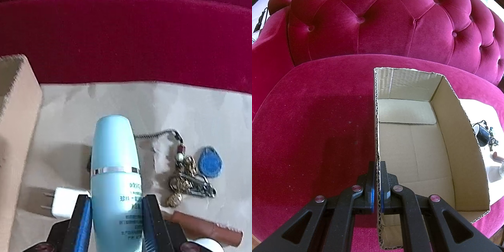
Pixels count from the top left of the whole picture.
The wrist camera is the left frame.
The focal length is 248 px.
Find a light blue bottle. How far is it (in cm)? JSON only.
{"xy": [116, 176], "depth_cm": 11.5}
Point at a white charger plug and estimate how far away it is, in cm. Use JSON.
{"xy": [64, 201], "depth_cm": 20.8}
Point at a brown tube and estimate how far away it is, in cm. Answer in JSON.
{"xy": [209, 230], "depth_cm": 20.1}
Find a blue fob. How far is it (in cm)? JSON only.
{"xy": [210, 163], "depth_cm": 23.8}
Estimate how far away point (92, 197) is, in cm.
12.1
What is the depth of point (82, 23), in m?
0.345
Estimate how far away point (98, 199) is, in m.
0.116
